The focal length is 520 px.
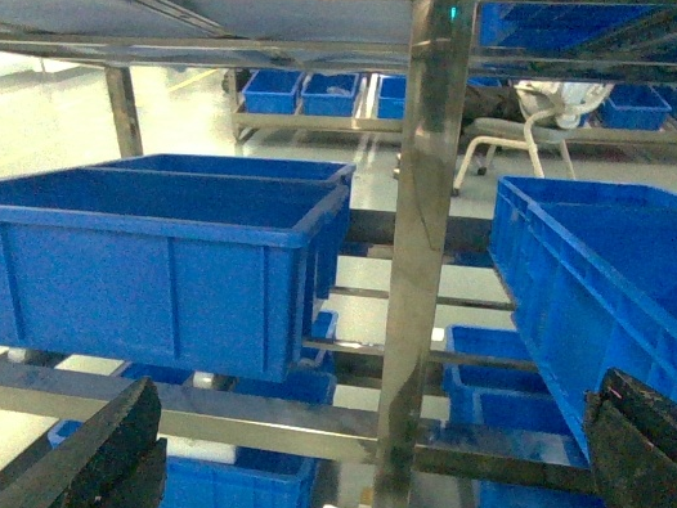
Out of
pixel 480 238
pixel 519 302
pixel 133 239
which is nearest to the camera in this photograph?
pixel 133 239

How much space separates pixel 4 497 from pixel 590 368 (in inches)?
19.26

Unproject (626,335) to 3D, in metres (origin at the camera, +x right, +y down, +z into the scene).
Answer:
(0.225, 0.064, 0.404)

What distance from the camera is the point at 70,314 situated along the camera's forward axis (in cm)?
56.7

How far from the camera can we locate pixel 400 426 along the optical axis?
1.557ft

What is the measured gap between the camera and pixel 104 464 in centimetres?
7.8

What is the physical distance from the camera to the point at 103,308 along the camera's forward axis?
556 millimetres

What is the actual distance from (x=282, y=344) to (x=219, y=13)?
31.1 centimetres

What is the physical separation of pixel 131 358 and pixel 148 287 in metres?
0.094

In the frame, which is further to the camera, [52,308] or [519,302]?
[519,302]

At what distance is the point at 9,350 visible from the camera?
1.968 ft

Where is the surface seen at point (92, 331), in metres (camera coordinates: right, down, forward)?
(-0.273, 0.086, 0.569)

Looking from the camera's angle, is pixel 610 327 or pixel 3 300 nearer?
pixel 610 327

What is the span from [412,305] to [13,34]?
60.0 cm

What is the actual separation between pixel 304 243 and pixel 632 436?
0.422 meters

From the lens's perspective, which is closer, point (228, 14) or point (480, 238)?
point (228, 14)

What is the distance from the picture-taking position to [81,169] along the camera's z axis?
878 millimetres

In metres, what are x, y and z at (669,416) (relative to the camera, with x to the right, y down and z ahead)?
(0.053, 0.026, 0.083)

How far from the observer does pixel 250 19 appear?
0.450m

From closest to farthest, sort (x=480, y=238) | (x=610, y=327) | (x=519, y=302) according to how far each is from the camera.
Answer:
(x=610, y=327), (x=519, y=302), (x=480, y=238)

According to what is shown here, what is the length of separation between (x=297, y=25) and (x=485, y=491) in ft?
2.253

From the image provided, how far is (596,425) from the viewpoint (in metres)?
0.096

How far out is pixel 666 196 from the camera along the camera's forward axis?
1.014 m
